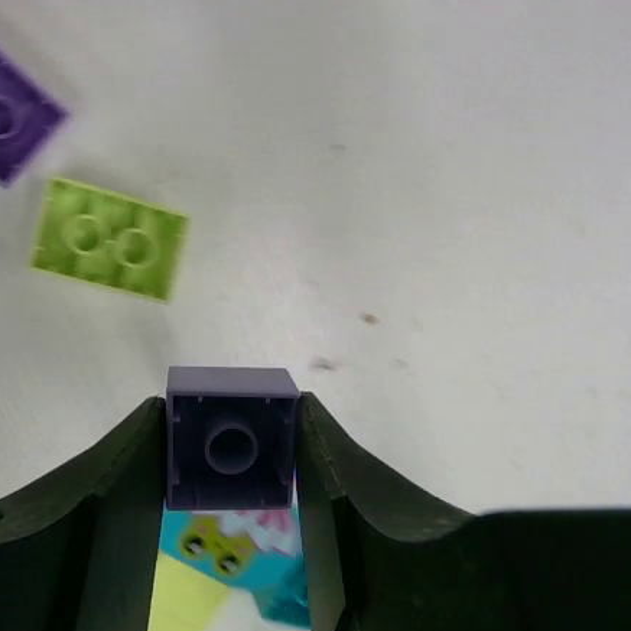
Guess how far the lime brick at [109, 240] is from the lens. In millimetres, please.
187 millimetres
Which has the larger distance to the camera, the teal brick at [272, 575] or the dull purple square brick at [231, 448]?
the teal brick
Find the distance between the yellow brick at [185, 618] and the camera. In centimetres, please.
20.4 centimetres
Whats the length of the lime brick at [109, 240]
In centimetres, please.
4.5 centimetres
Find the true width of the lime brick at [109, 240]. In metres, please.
0.030 metres
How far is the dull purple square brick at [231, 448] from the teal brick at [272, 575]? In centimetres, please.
9.9 centimetres
